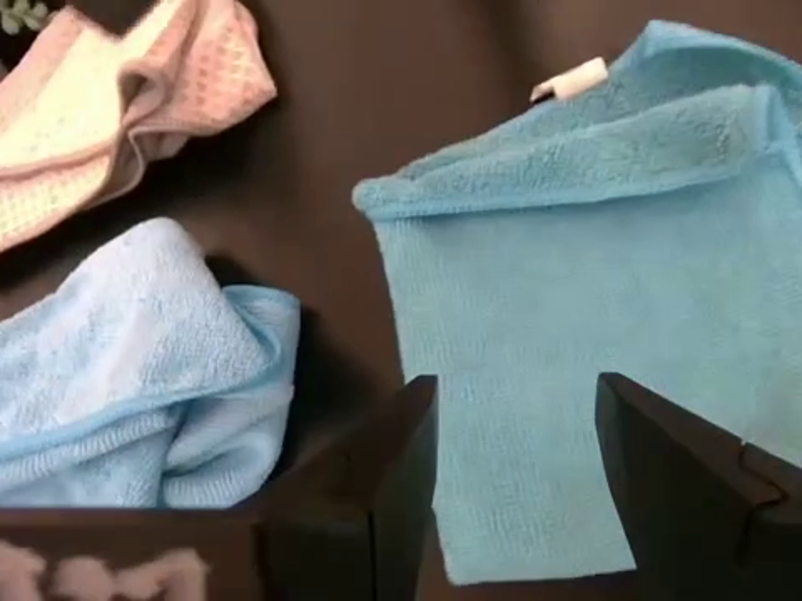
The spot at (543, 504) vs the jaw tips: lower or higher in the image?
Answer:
The spot at (543, 504) is lower in the image.
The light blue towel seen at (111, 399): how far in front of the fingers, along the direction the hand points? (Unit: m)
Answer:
0.056 m in the pointing direction.
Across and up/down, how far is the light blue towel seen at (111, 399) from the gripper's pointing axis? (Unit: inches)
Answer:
To line the gripper up with the light blue towel seen at (111, 399) in its own frame, it should move 4.9 in to the left and 1.4 in down.
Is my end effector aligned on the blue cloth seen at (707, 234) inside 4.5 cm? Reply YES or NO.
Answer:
NO
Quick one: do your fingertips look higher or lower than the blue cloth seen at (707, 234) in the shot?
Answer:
The fingertips are lower in the shot.
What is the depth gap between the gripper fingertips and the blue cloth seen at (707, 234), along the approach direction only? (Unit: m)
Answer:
0.066 m forward.
